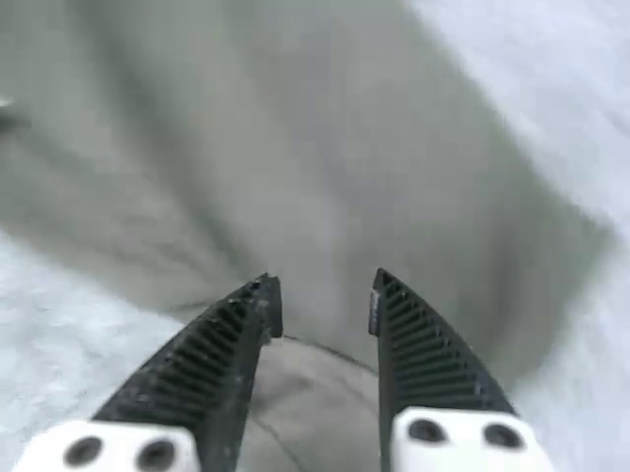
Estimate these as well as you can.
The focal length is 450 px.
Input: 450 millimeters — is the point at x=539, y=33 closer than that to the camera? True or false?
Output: true
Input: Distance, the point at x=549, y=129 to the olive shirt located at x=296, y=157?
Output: 112 millimeters
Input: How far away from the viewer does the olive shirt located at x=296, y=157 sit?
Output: 179 millimeters
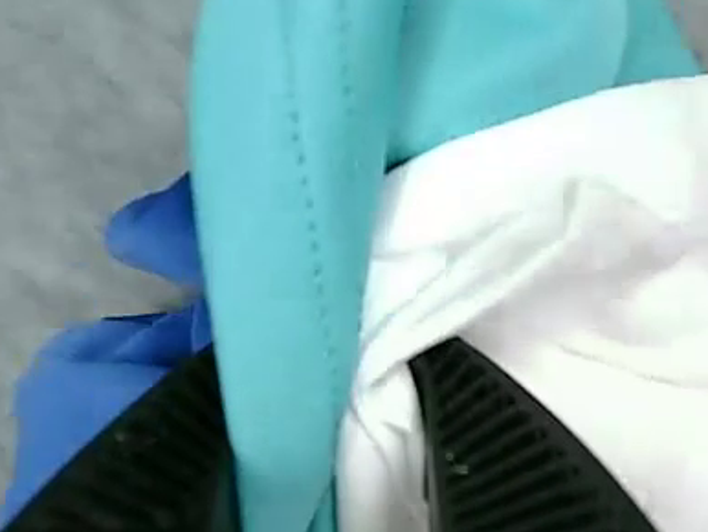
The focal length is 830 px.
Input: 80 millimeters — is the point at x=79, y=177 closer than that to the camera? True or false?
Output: false
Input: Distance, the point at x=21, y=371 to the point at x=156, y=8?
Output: 94 millimeters
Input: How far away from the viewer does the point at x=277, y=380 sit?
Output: 108 millimeters
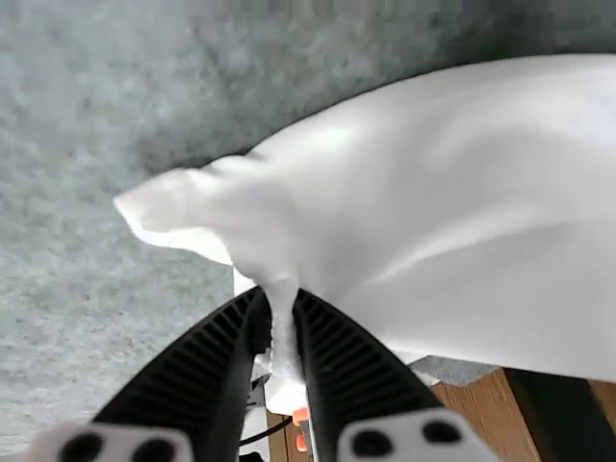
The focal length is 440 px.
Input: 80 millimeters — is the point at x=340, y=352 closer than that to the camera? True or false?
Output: false
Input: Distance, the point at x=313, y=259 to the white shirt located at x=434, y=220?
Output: 44 millimeters
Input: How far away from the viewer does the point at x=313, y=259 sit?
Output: 146 millimeters
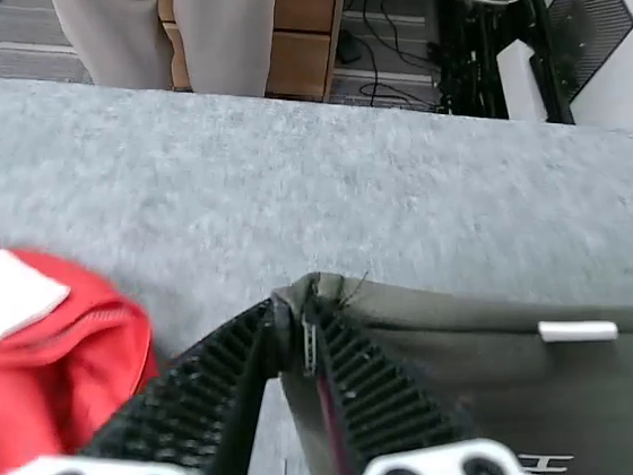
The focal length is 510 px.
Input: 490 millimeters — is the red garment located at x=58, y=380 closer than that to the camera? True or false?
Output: true
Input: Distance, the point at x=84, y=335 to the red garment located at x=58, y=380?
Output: 29 millimeters
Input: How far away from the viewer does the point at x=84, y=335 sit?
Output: 271 millimeters
